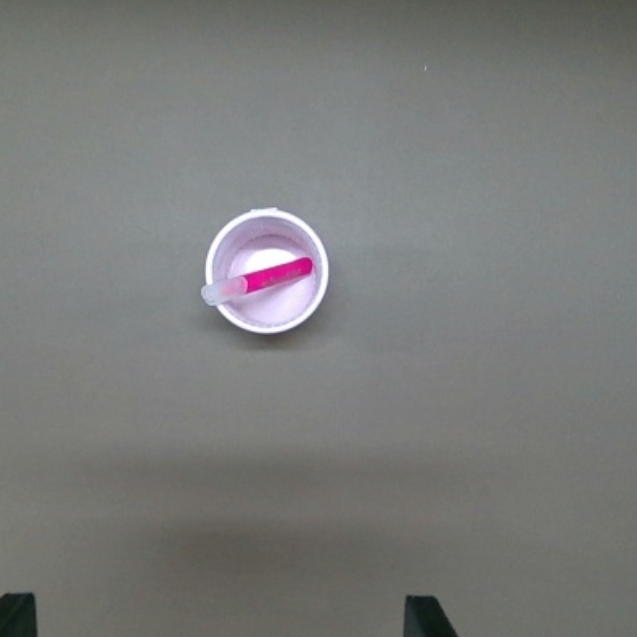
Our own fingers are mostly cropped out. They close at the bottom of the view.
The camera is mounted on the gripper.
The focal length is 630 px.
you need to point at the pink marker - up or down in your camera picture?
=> up
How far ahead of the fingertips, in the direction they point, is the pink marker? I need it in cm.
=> 30.8
